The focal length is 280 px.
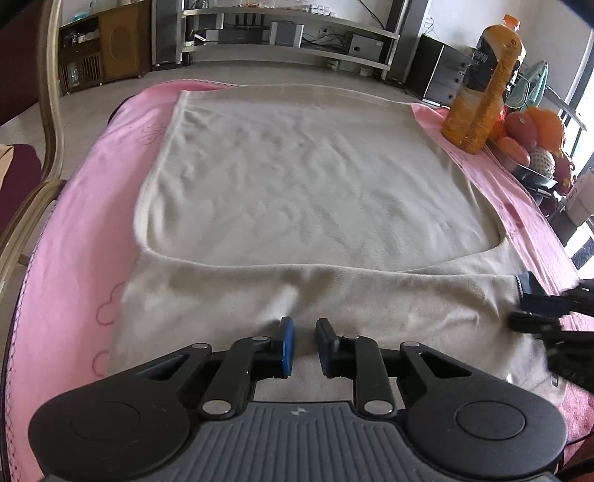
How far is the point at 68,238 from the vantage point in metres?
0.18

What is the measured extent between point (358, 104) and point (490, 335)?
392 millimetres

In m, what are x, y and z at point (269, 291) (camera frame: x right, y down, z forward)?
(-0.019, 0.019, 0.174)

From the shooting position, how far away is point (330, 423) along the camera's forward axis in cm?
5.4

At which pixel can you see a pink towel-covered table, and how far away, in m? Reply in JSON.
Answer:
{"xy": [74, 267], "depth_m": 0.166}

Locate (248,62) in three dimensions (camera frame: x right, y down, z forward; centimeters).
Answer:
(-41.6, -160.2, 177.8)

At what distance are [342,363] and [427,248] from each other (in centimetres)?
17.5

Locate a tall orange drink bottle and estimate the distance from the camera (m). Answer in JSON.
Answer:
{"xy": [482, 85], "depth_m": 0.324}

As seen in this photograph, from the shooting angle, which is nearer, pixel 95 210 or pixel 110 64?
pixel 95 210

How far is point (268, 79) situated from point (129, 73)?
3.558 feet

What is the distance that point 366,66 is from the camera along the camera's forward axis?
74.81 inches

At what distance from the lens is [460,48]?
5.581 ft

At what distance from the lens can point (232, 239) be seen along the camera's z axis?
203mm

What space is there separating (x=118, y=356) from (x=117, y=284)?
61 mm

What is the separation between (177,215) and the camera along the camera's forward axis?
0.21m

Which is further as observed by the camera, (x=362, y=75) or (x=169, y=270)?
(x=362, y=75)

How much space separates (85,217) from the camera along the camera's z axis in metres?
0.20

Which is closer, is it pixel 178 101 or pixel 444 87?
pixel 178 101

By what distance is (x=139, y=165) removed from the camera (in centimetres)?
24.8
